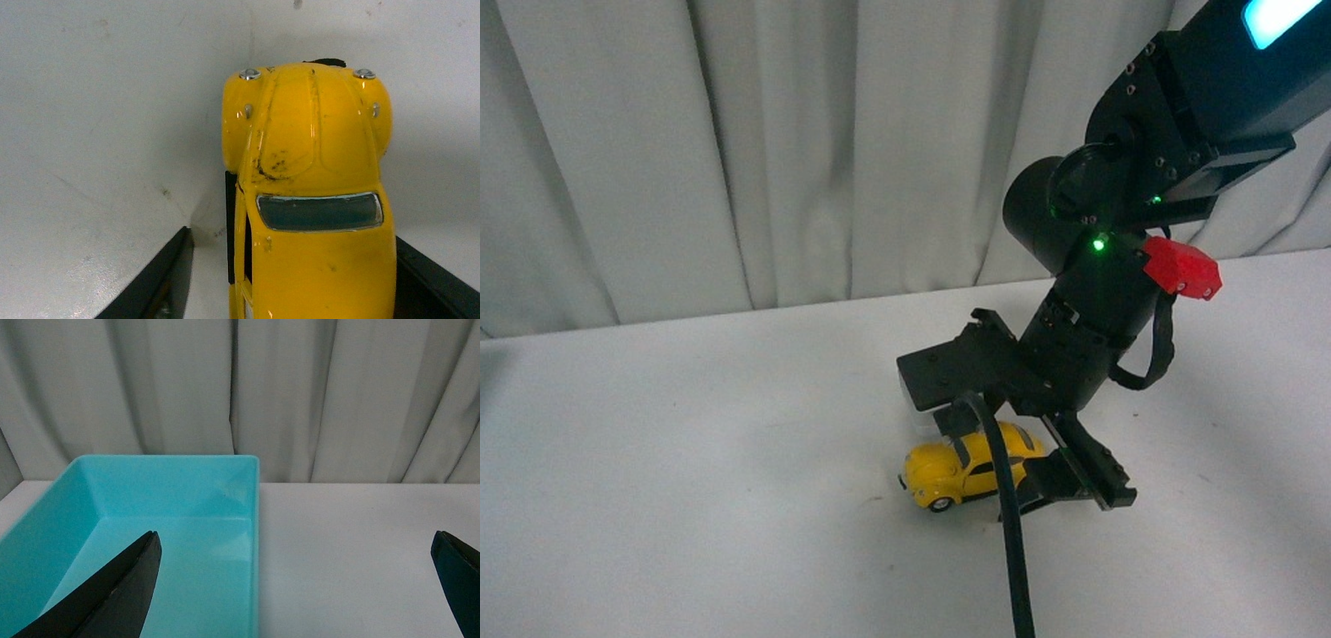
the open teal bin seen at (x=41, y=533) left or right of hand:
Left
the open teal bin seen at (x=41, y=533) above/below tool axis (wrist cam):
18 cm down
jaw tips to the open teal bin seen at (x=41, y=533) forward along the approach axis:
20 cm
